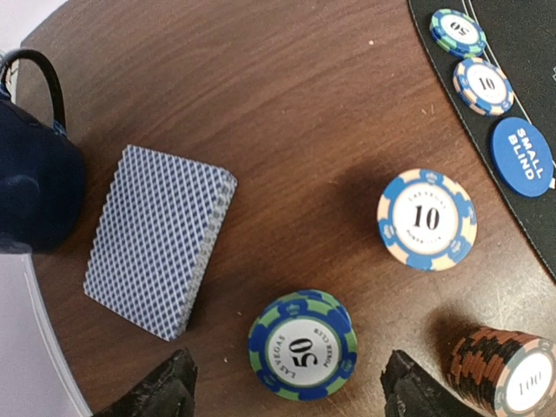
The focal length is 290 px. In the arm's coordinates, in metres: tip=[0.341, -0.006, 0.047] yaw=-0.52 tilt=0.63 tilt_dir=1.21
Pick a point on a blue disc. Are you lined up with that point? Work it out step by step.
Blue disc: pixel (301, 340)
Going straight down, the gripper lands at: (290, 364)
Gap right in the picture: about 0.004 m
Gap up in the picture: about 0.009 m
Picture right, in the arm's axes = (cos(yaw), sin(yaw)) = (cos(-0.52), sin(-0.52)) = (0.868, -0.497)
Picture up, in the arm's axes = (-sin(yaw), cos(yaw)) = (0.497, 0.868)
Move = gap right * picture right + gap up * picture up = 0.004 * (0.868, -0.497) + 0.009 * (0.497, 0.868) = (0.008, 0.006) m
Goal = tip + move = (0.341, -0.006) + (0.008, 0.006) = (0.349, 0.000) m
Distance to move = sqrt(0.008^2 + 0.006^2) = 0.010 m
Lined up (within 0.02 m)? 0.010 < 0.02, so yes
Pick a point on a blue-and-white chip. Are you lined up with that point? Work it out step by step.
Blue-and-white chip: pixel (426, 216)
Going straight down, the gripper lands at: (290, 364)
Gap right in the picture: about 0.053 m
Gap up in the picture: about 0.054 m
Picture right, in the arm's axes = (cos(yaw), sin(yaw)) = (cos(-0.52), sin(-0.52)) = (0.868, -0.497)
Picture up, in the arm's axes = (-sin(yaw), cos(yaw)) = (0.497, 0.868)
Move = gap right * picture right + gap up * picture up = 0.053 * (0.868, -0.497) + 0.054 * (0.497, 0.868) = (0.073, 0.021) m
Goal = tip + move = (0.341, -0.006) + (0.073, 0.021) = (0.414, 0.015) m
Distance to move = sqrt(0.073^2 + 0.021^2) = 0.076 m
Lined up (within 0.02 m)? 0.076 >= 0.02, so no
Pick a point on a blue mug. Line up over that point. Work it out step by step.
Blue mug: pixel (43, 178)
Going straight down, the gripper lands at: (290, 364)
Gap right in the picture: about -0.132 m
Gap up in the picture: about 0.077 m
Picture right, in the arm's axes = (cos(yaw), sin(yaw)) = (cos(-0.52), sin(-0.52)) = (0.868, -0.497)
Picture up, in the arm's axes = (-sin(yaw), cos(yaw)) = (0.497, 0.868)
Move = gap right * picture right + gap up * picture up = -0.132 * (0.868, -0.497) + 0.077 * (0.497, 0.868) = (-0.076, 0.132) m
Goal = tip + move = (0.341, -0.006) + (-0.076, 0.132) = (0.265, 0.126) m
Distance to move = sqrt((-0.076)^2 + 0.132^2) = 0.152 m
Lined up before moving (within 0.02 m)? 0.152 >= 0.02, so no
